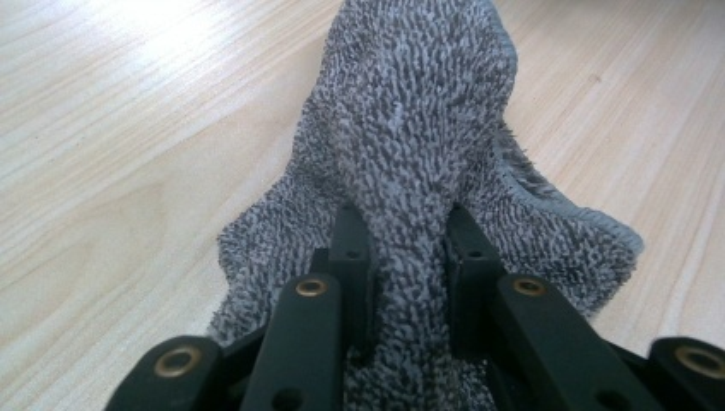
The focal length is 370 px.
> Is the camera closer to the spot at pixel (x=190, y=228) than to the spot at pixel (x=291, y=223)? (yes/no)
no
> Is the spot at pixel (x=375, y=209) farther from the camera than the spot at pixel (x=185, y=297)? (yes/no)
no
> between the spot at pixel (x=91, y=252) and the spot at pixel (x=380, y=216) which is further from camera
spot at pixel (x=91, y=252)
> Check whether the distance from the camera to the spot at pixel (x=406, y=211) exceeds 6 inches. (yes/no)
no
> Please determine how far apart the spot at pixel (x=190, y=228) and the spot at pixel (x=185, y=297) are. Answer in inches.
1.0
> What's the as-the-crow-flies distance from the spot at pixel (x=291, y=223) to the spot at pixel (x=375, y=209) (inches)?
1.2
